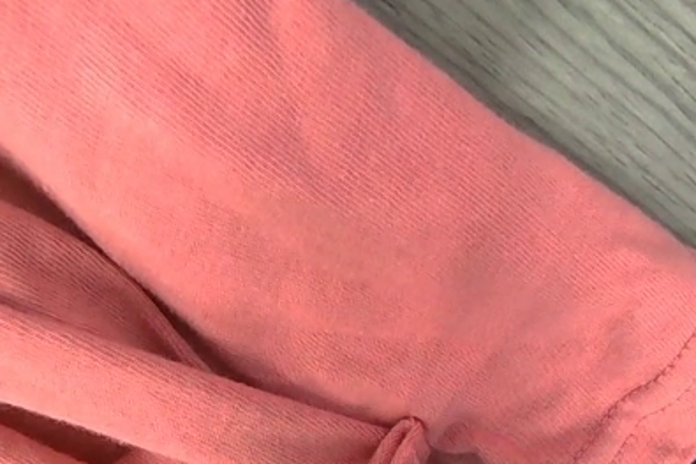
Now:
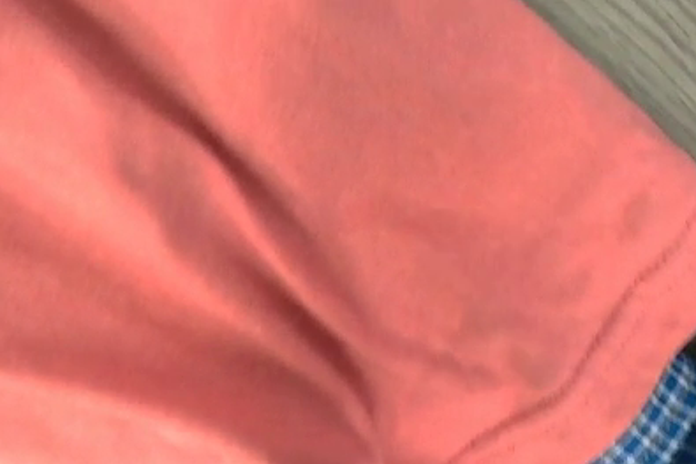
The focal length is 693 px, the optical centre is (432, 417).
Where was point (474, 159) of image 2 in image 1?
[431, 261]
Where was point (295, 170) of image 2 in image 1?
[210, 277]
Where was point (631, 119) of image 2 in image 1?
[624, 215]
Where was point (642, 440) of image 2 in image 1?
out of view
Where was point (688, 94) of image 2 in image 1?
out of view
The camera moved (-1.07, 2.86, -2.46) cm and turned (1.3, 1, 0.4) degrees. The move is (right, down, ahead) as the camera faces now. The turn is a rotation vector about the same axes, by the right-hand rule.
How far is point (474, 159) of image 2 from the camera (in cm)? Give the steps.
Same point in image 1: (431, 261)
Lens distortion: small
Corrected for the turn = (431, 261) rotated by (-1.3, -1, -0.4) degrees = (418, 277)
Disparity in y = 277 - 159 = 118 px
Pixels from centre = 277 - 417 = -140 px
Depth = (focal length · move down - pixels from centre · move ahead) / disparity = (693 · 2.86 - (-140) · (-2.46)) / 118 = (1981.98 - 344.4) / 118 = 1637.58 / 118 = 13.9 cm
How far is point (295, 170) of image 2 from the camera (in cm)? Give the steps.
Same point in image 1: (210, 277)
Lens distortion: small
Corrected for the turn = (210, 277) rotated by (-1.3, -1, -0.4) degrees = (197, 294)
Disparity in y = 294 - 170 = 124 px
Pixels from centre = 294 - 417 = -123 px
Depth = (focal length · move down - pixels from centre · move ahead) / disparity = (693 · 2.86 - (-123) · (-2.46)) / 124 = (1981.98 - 302.58) / 124 = 1679.4 / 124 = 13.5 cm
